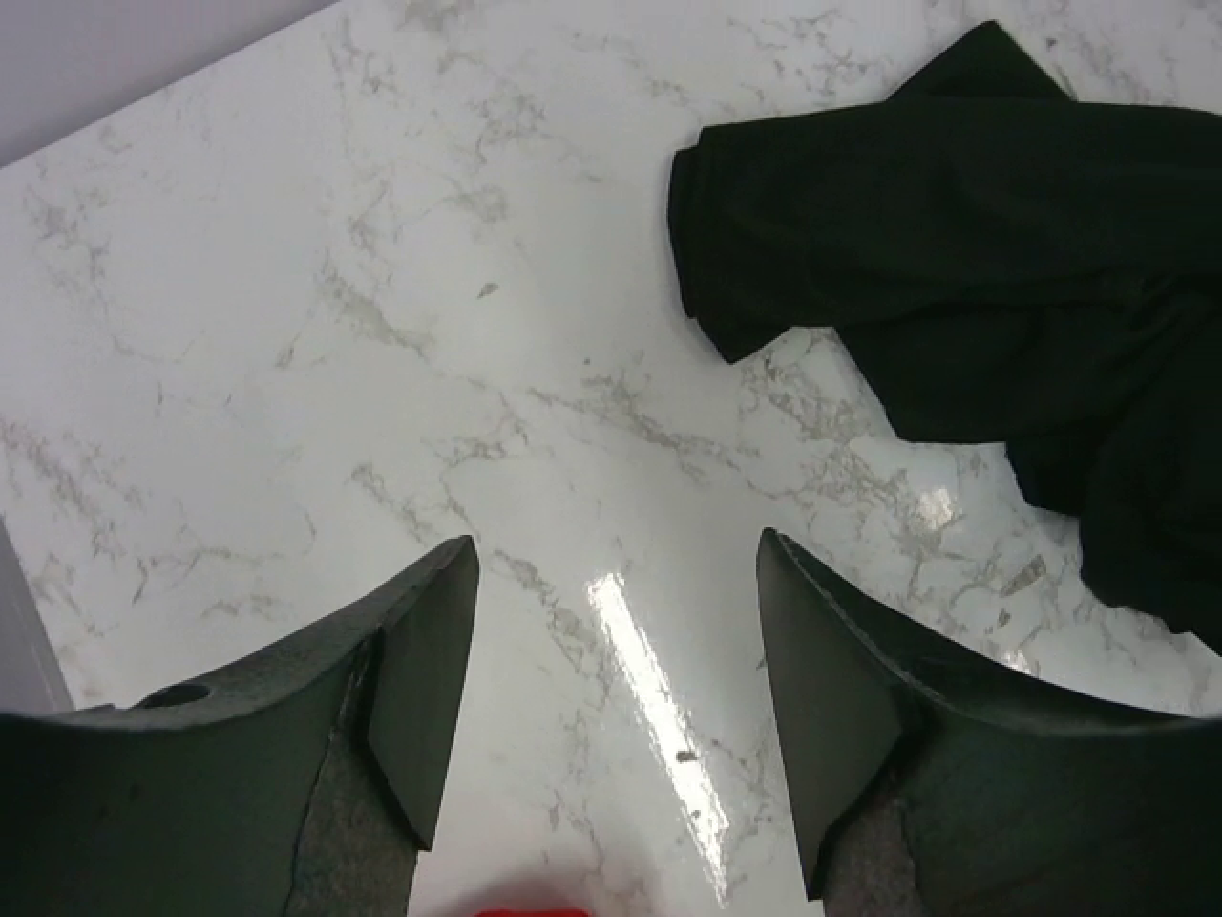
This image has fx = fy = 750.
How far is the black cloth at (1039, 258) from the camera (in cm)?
31.8
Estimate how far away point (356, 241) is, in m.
0.38
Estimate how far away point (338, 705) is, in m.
0.08
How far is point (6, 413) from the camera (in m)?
0.40
